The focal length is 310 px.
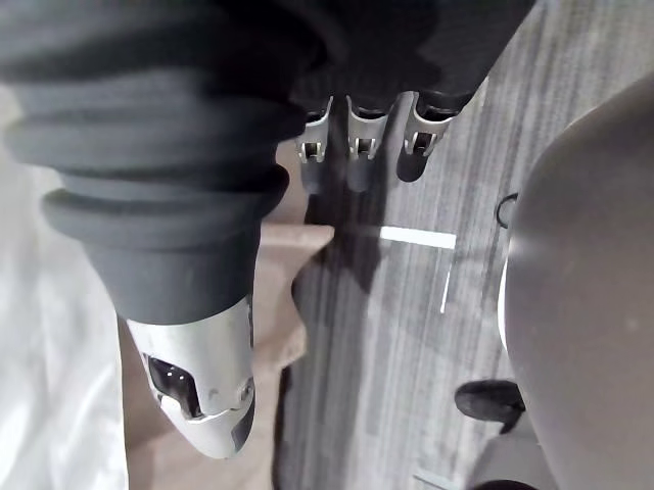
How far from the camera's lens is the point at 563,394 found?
0.313 feet

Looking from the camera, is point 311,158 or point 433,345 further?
point 433,345

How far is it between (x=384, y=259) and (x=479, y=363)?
0.914ft

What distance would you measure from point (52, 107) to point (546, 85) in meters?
0.69

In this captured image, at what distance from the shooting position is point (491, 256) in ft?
1.90

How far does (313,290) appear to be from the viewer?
29.61 inches

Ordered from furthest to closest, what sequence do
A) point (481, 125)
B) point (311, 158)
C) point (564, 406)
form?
point (481, 125) > point (311, 158) > point (564, 406)

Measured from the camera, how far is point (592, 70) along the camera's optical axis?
48.7 centimetres

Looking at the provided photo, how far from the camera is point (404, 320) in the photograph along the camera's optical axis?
2.206 feet

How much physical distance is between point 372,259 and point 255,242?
629 mm

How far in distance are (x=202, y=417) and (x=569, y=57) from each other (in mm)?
712

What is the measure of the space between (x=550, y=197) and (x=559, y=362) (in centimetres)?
6.4

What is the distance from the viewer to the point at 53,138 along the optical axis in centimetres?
4.7

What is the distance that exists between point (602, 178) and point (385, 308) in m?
0.60

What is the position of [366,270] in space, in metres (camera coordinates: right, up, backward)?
(0.108, -0.030, -0.696)

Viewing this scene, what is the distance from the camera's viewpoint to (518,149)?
54.1cm

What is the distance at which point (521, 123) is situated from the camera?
534 mm

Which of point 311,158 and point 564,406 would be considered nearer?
point 564,406

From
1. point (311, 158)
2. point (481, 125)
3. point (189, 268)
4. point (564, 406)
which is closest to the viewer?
point (189, 268)

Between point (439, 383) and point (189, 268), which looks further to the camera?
point (439, 383)

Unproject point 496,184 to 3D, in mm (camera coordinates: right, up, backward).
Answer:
(324, 132, -561)

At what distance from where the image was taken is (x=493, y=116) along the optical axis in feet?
1.81

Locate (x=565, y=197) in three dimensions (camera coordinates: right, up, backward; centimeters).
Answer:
(9.3, 2.2, -11.6)
